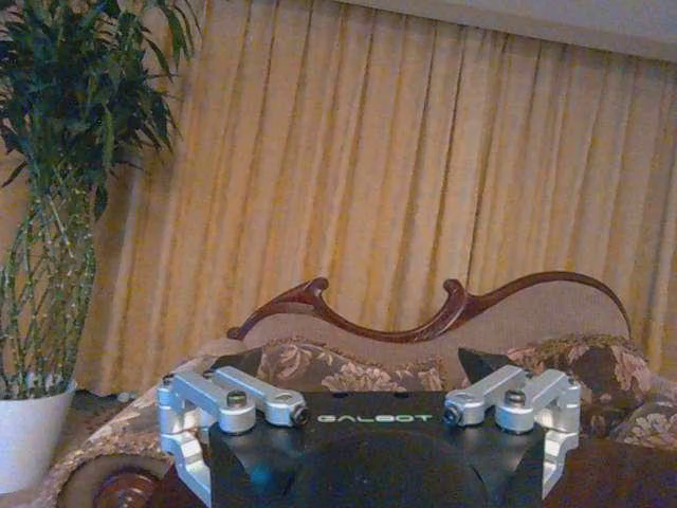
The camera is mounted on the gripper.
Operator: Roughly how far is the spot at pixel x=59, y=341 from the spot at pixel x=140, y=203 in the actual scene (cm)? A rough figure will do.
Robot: 83 centimetres
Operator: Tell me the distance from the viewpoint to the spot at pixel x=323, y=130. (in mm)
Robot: 2234 millimetres
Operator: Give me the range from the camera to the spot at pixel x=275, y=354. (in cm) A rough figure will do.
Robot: 145 centimetres
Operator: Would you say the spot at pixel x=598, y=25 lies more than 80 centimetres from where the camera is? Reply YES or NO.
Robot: YES
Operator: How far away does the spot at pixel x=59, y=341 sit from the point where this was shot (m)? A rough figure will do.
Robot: 1.64 metres
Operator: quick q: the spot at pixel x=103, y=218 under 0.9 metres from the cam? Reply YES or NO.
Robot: NO
